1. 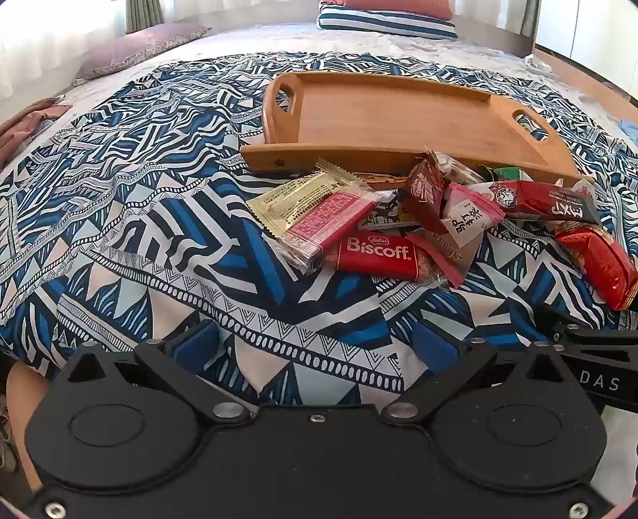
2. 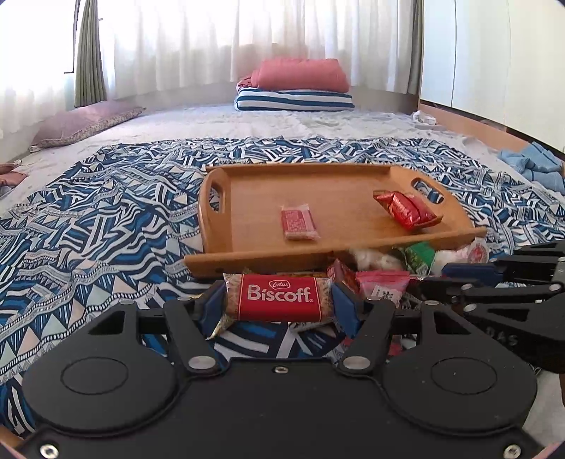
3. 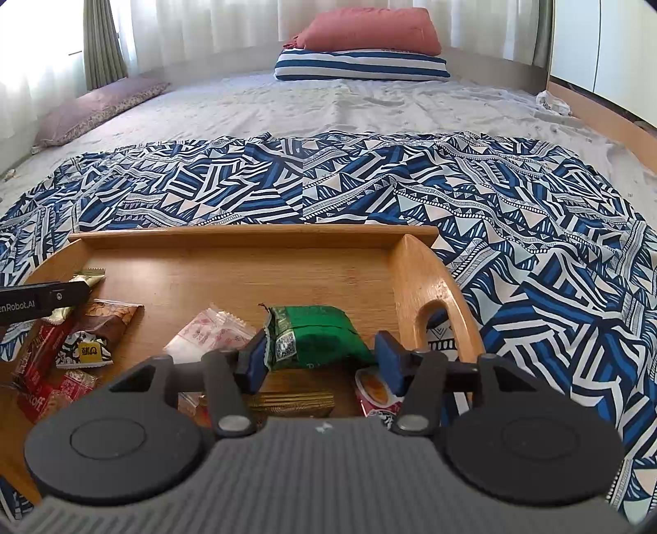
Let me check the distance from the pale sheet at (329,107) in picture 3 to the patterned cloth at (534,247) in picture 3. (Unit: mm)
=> The distance of the pale sheet at (329,107) in picture 3 from the patterned cloth at (534,247) in picture 3 is about 519 mm.
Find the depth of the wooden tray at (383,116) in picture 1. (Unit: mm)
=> From the lens, the wooden tray at (383,116) in picture 1 is about 314 mm away.
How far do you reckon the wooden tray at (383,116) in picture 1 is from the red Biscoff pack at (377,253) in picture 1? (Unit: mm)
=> The wooden tray at (383,116) in picture 1 and the red Biscoff pack at (377,253) in picture 1 are 216 mm apart.
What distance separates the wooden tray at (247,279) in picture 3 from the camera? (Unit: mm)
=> As far as I can tell, the wooden tray at (247,279) in picture 3 is 226 mm from the camera.
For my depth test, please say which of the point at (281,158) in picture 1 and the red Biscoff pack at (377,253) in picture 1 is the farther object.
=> Measured from the camera, the farther of the point at (281,158) in picture 1 and the red Biscoff pack at (377,253) in picture 1 is the point at (281,158) in picture 1.
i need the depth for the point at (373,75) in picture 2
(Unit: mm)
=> Relative to the camera, the point at (373,75) in picture 2 sits at a depth of 1565 mm.
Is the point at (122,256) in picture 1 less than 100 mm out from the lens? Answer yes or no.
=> No.
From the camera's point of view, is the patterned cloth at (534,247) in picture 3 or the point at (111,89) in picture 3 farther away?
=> Depth comparison of the point at (111,89) in picture 3 and the patterned cloth at (534,247) in picture 3: the farther is the point at (111,89) in picture 3.
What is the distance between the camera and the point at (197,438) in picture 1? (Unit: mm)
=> The depth of the point at (197,438) in picture 1 is 48 mm.
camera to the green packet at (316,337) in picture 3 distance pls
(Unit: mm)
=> The green packet at (316,337) in picture 3 lies at roughly 132 mm from the camera.
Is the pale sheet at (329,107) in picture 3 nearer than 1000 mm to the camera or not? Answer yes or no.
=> Yes.
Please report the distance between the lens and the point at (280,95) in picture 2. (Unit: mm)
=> Relative to the camera, the point at (280,95) in picture 2 sits at a depth of 1256 mm.
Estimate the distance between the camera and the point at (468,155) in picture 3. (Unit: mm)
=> Looking through the camera, the point at (468,155) in picture 3 is about 408 mm away.
